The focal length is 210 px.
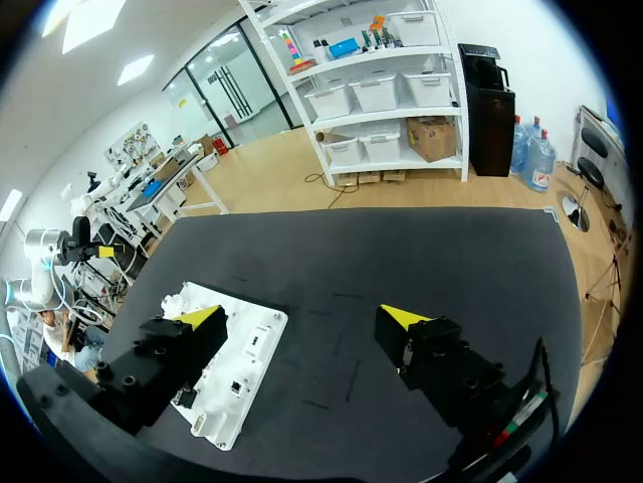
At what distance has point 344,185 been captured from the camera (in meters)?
1.645

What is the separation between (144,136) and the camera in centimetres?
241.2

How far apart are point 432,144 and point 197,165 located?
3516mm

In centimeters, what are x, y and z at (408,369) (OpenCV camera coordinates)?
(4.4, 6.0, 7.4)

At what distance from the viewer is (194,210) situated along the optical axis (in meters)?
2.466

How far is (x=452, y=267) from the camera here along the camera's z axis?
0.805 feet

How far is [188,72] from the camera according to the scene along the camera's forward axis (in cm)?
230.5

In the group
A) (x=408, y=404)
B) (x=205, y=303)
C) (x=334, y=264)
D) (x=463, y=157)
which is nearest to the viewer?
(x=408, y=404)

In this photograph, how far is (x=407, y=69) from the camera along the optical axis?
3.366 ft

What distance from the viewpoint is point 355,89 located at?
1.043 meters

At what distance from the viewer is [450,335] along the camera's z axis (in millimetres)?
66

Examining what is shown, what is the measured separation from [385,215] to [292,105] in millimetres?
3046

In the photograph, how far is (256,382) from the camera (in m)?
0.237

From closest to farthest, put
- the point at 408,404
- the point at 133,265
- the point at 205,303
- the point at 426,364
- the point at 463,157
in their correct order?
the point at 426,364
the point at 408,404
the point at 205,303
the point at 463,157
the point at 133,265

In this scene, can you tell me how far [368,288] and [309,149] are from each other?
229.9cm

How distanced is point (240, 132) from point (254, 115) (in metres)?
0.466

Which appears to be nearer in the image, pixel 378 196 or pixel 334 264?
pixel 334 264

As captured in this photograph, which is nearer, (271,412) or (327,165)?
(271,412)

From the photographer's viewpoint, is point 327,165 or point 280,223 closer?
point 280,223

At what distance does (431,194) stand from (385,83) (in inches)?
30.66

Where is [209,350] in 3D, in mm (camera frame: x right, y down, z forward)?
(-52, 59, 89)

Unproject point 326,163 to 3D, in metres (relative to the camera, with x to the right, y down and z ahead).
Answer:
(0.121, -0.558, 1.577)

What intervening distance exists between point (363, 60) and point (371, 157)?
0.716 m
